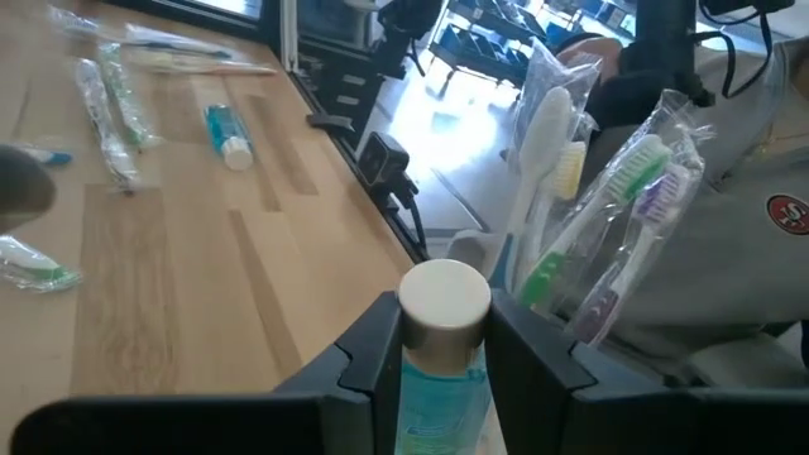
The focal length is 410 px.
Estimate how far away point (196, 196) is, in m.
0.317
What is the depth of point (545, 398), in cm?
6.7
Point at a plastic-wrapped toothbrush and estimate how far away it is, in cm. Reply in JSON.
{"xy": [659, 206], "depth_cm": 17.7}
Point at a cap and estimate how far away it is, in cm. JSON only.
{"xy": [445, 292], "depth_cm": 9.7}
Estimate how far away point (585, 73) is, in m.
0.144
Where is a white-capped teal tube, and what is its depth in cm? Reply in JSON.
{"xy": [231, 144], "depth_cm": 36.0}
